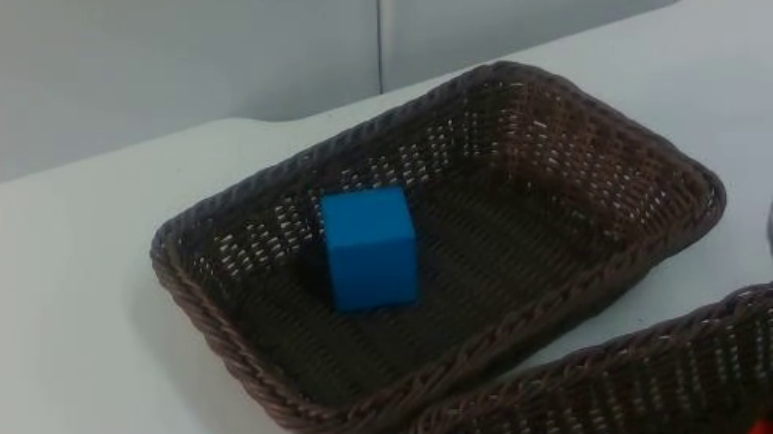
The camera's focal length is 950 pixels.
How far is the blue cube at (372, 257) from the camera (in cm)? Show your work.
True size ≈ 6.9 cm
Edge pixels: (364, 190), (379, 307)
Size in the image = √((379 - 364)² + (307 - 190)²) = 118 px
Depth = focal length × true size / size in the image = 950 × 6.9 / 118 = 55.6 cm
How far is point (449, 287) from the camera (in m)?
0.57
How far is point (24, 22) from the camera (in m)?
0.63
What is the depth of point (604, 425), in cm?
48.2
